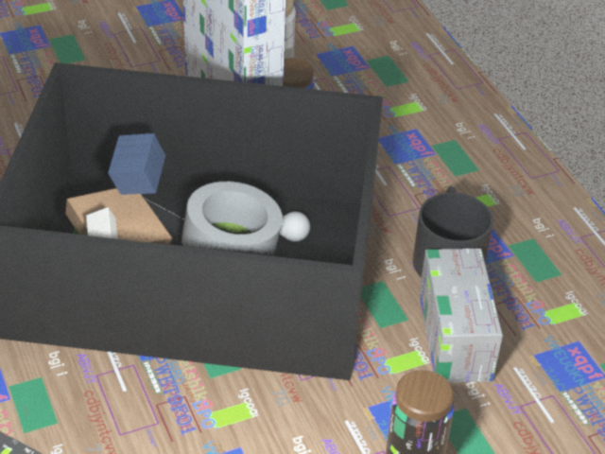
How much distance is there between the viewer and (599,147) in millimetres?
2787

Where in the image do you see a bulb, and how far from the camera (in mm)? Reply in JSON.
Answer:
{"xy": [295, 226], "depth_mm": 1547}

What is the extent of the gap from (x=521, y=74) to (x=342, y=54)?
1.20m

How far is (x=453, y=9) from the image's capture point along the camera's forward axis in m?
3.16

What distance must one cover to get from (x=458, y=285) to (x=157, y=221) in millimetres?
351

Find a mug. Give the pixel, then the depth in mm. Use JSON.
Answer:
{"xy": [452, 224], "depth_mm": 1570}

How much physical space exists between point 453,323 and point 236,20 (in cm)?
45.7

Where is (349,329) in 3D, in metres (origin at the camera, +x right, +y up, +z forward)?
(0.050, -0.109, 1.360)

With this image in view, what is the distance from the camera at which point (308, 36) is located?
74.90 inches

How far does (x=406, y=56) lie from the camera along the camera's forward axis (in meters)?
1.87

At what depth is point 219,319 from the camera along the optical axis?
54.08 inches

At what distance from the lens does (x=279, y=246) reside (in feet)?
5.13

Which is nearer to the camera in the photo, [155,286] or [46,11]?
[155,286]

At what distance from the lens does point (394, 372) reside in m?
1.43

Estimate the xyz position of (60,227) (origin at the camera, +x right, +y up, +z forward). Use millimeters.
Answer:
(-300, -1, 1575)

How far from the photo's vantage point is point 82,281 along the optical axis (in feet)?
4.46

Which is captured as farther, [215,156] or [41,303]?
[215,156]

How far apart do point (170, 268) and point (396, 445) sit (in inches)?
11.63

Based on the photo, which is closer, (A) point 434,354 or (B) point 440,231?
(A) point 434,354
